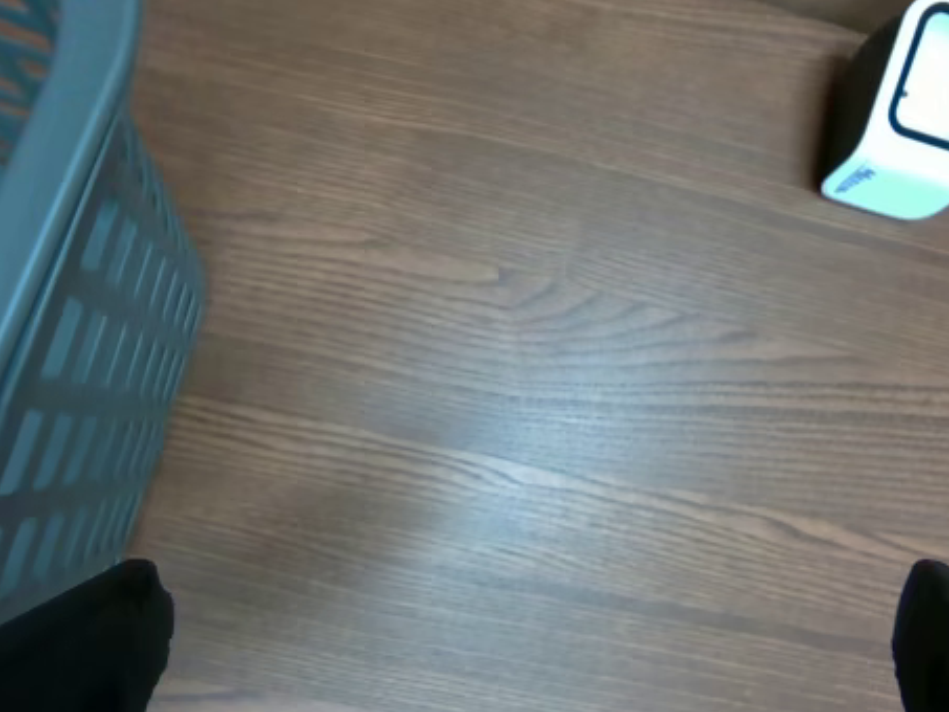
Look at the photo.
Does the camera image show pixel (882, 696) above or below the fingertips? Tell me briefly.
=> Pixel (882, 696) appears below the fingertips in the camera image.
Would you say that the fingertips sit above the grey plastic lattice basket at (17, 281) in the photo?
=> No.
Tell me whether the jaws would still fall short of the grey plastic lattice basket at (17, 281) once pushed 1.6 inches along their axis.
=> yes
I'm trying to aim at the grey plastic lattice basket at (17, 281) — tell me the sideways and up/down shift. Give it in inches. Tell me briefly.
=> 4 inches left and 1 inch up should do it.
